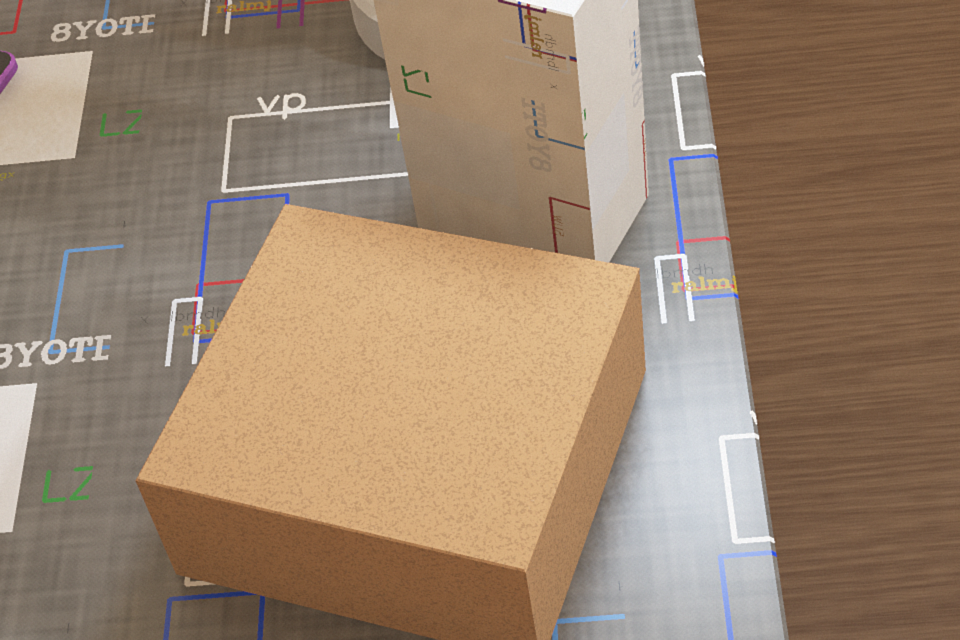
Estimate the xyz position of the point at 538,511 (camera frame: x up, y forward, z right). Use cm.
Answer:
(-7.5, 72.7, 2.3)

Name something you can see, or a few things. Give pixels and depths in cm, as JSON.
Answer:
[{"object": "box", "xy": [402, 427], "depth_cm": 76.1}]

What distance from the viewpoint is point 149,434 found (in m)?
0.867

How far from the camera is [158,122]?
1.005 m

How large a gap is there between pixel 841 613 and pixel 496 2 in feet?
3.099

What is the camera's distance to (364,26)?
100.8 centimetres

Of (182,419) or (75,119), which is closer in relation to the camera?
(182,419)

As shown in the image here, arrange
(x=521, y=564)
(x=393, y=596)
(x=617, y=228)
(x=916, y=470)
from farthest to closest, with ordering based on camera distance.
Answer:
(x=916, y=470)
(x=617, y=228)
(x=393, y=596)
(x=521, y=564)

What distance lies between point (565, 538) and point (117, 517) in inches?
8.37

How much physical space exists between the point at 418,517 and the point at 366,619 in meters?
0.077

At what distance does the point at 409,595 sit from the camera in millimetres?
757

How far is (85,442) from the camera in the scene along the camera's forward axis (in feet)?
2.848

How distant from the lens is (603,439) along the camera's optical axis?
799 millimetres

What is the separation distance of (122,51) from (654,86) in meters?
0.303

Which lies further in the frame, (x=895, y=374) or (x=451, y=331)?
(x=895, y=374)

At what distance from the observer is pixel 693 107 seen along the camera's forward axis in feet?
3.174

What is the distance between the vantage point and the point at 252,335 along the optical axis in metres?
0.802

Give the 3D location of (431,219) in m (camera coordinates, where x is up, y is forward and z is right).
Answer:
(0.050, 0.921, -0.024)
